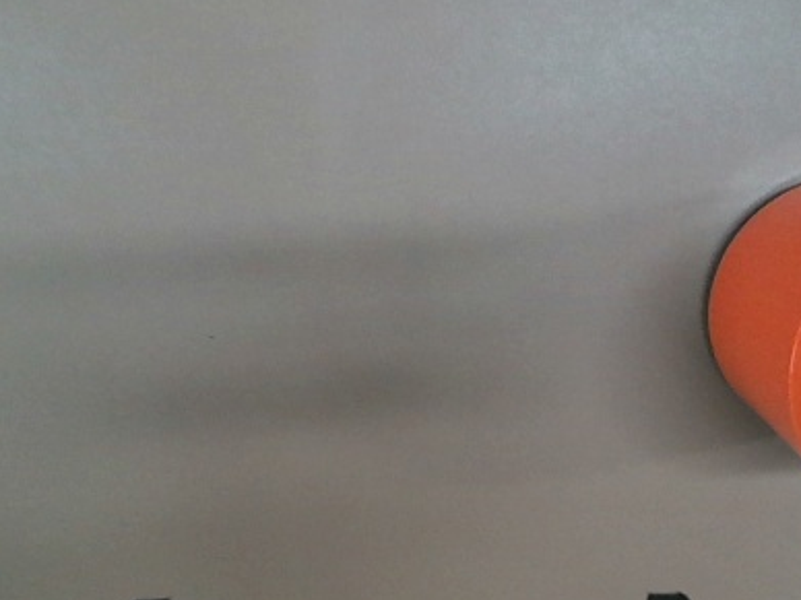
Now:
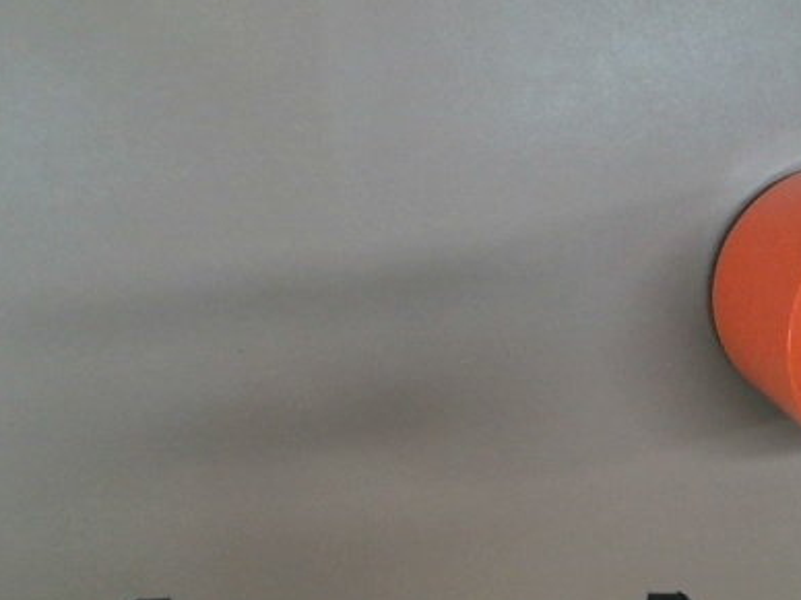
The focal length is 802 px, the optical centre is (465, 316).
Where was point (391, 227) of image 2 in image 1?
[376, 217]
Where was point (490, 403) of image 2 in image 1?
[470, 405]
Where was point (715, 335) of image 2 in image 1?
[708, 347]
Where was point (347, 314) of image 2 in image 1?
[326, 305]
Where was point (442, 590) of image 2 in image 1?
[411, 595]
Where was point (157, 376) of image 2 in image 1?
[122, 359]
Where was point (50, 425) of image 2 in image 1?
[7, 405]
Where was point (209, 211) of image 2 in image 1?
[184, 189]
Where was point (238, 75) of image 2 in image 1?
[221, 45]
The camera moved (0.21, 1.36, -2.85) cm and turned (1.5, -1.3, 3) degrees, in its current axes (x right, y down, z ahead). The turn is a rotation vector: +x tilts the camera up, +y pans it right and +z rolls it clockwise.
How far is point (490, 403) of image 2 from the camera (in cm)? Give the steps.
Match in image 1: (470, 405)
Lens distortion: small
With the camera's turn undone = (470, 405) rotated by (-1.5, 1.3, -3) degrees = (493, 425)
Disparity in y = 425 - 403 = 22 px
Pixels from centre = 425 - 316 = 109 px
Depth = (focal length * move down - pixels from centre * move ahead) / disparity = (802 * 1.36 - 109 * (-2.85)) / 22 = (1090.72 - (-310.65)) / 22 = 1401.37 / 22 = 63.7 cm
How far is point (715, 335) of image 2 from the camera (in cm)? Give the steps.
Match in image 1: (708, 347)
Lens distortion: small
With the camera's turn undone = (708, 347) rotated by (-1.5, 1.3, -3) degrees = (730, 355)
Disparity in y = 355 - 335 = 20 px
Pixels from centre = 355 - 316 = 39 px
Depth = (focal length * move down - pixels from centre * move ahead) / disparity = (802 * 1.36 - 39 * (-2.85)) / 20 = (1090.72 - (-111.15)) / 20 = 1201.87 / 20 = 60.1 cm
